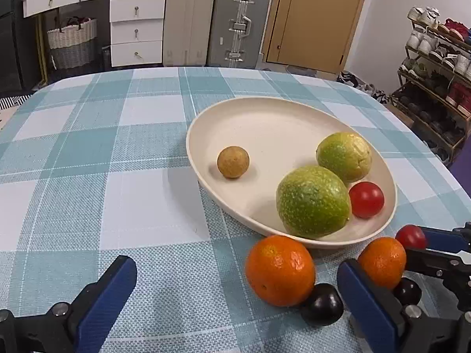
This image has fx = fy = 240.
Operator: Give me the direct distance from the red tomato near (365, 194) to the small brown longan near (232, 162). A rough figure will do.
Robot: 11 centimeters
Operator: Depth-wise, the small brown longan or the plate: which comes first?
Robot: the small brown longan
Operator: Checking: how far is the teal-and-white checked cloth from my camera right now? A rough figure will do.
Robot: 18 centimeters
